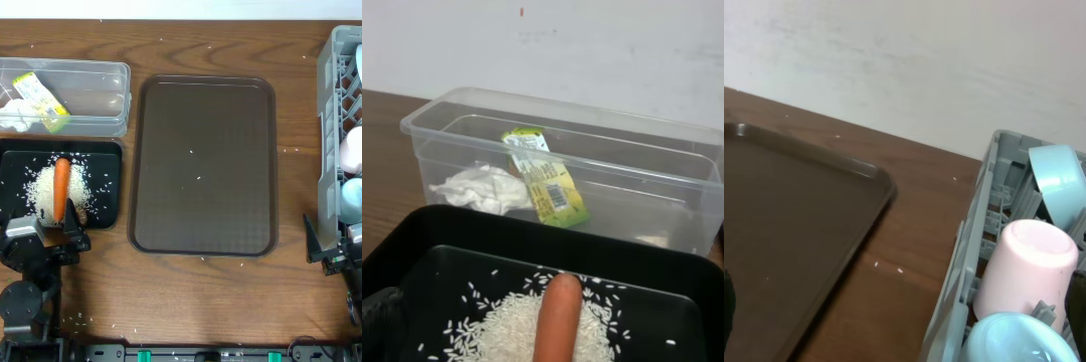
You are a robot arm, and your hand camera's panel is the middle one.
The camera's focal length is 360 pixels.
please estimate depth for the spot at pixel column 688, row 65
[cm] approximately 53.0 cm
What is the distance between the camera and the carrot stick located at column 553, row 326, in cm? approximately 24.3 cm
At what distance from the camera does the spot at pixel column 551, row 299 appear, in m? approximately 0.265 m
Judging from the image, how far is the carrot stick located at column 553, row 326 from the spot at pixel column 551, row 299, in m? approximately 0.024 m
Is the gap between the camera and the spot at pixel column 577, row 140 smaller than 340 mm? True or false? false
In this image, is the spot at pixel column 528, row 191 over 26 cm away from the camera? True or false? true
